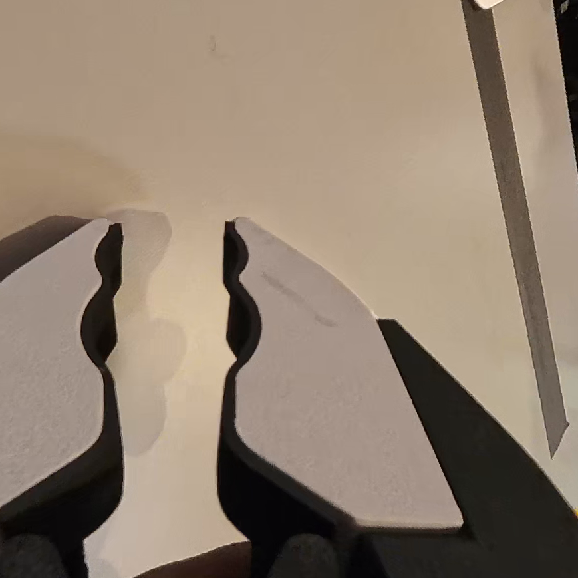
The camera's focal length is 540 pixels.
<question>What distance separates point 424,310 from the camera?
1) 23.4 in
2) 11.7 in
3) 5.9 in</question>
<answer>2)</answer>
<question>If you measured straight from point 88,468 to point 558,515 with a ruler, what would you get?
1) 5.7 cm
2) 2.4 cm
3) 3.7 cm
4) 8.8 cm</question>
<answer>1)</answer>
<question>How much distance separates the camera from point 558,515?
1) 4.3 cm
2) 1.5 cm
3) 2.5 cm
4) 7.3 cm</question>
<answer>4)</answer>
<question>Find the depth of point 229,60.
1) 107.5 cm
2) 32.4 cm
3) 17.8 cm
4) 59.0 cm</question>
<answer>3)</answer>
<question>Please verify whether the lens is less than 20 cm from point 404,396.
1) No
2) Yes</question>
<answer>2)</answer>
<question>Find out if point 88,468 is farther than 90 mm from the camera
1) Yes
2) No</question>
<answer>2)</answer>
